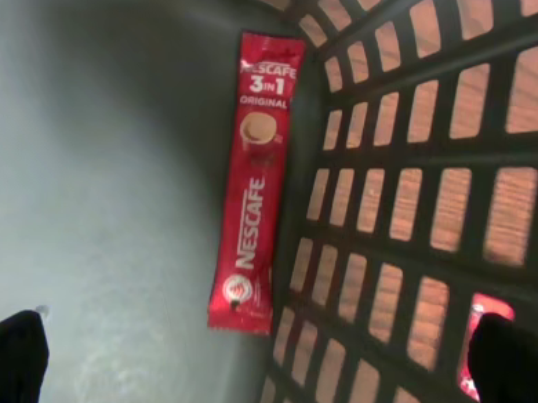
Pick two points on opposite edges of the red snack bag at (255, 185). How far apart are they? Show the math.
Real size ≈ 15.3 cm
Edge pixels: (238, 329), (274, 38)
Apparent size = √((274 − 238)² + (329 − 38)²) = 293 px
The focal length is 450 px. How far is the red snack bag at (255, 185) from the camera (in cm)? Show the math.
Depth = focal length × real size / apparent size = 450 × 15.3 / 293 = 23.5 cm
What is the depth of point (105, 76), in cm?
22.1
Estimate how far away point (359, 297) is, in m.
0.176
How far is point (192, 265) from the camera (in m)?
0.231
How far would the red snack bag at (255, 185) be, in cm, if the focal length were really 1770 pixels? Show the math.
Depth = focal length × real size / apparent size = 1770 × 15.3 / 293 = 92.4 cm
